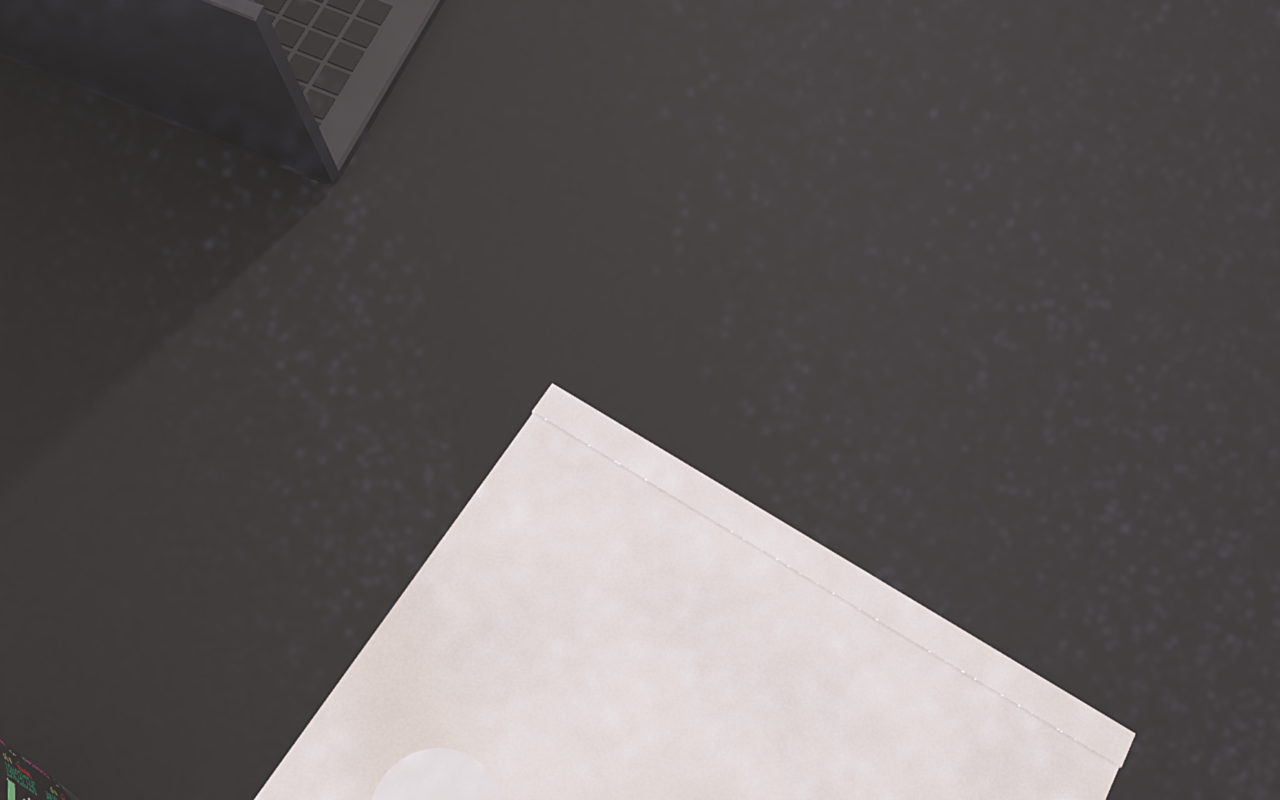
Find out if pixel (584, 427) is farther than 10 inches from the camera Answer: yep
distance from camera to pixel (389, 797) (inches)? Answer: 14.6 inches
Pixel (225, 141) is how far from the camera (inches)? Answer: 31.2 inches
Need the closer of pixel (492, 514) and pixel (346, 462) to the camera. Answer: pixel (492, 514)
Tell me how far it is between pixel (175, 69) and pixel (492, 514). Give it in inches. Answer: 15.0 inches
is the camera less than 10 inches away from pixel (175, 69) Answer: nope
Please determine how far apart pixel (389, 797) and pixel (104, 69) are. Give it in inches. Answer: 20.5 inches
